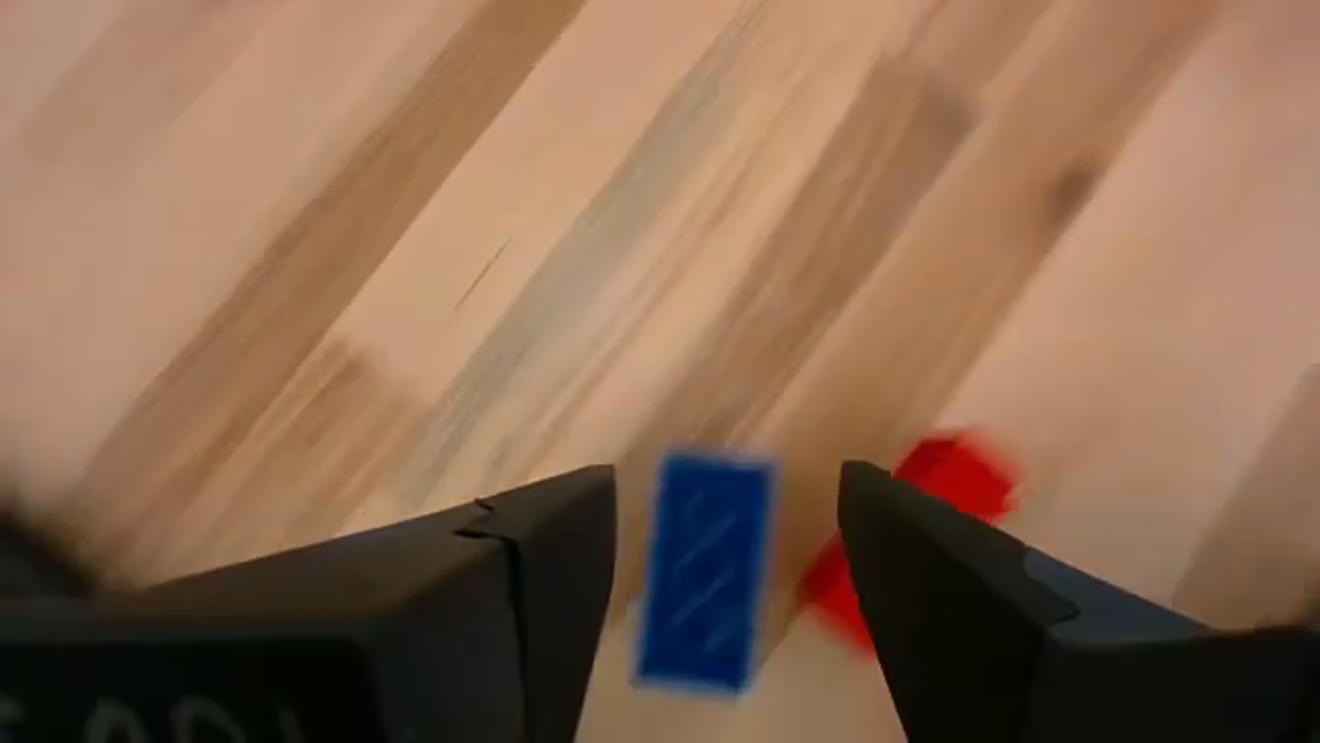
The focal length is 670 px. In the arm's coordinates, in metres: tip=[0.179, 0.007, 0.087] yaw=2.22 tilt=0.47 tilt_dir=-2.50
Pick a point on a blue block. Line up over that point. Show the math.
Blue block: pixel (704, 568)
Going straight down, the gripper lands at: (701, 478)
Gap right in the picture ≈ 0.001 m
Gap up in the picture ≈ -0.026 m
Picture right, in the arm's axes = (cos(yaw), sin(yaw)) = (cos(2.22), sin(2.22)) = (-0.605, 0.797)
Picture up, in the arm's axes = (-sin(yaw), cos(yaw)) = (-0.797, -0.605)
Move = gap right × picture right + gap up × picture up = 0.001 × (-0.605, 0.797) + (-0.026) × (-0.797, -0.605) = (0.020, 0.017) m
New position = tip + move = (0.179, 0.007) + (0.020, 0.017) = (0.199, 0.024) m
Distance to move = √(0.020² + 0.017²) = 0.026 m
Lined up already (within 0.02 m)? 0.026 ≥ 0.02, so no
